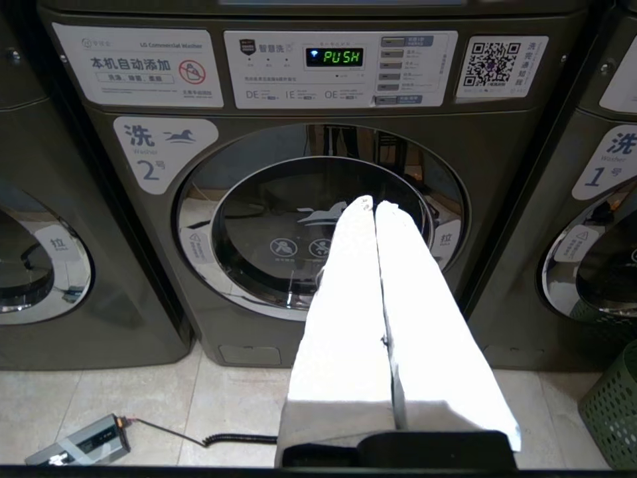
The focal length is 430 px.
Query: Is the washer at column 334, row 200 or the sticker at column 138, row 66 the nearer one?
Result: sticker
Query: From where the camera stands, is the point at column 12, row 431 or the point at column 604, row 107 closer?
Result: point at column 604, row 107
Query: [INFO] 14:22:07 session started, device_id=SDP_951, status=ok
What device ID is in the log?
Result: SDP_951
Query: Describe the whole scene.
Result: Three dark grey front-loading washers stand side by side on a pale tiled floor, with labels in Chinese on their fronts. A gripper with two bright white fingers reaches in from the bottom. A grey device with a black cable lies on the floor at the left, and part of a green basket shows at the right.
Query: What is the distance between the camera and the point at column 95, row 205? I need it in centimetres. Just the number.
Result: 78.9
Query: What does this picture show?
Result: A gripper with two white fingers is held in front of a row of dark grey commercial washing machines.
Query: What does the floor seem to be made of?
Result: It seems to be made of pale stone or ceramic tiles.
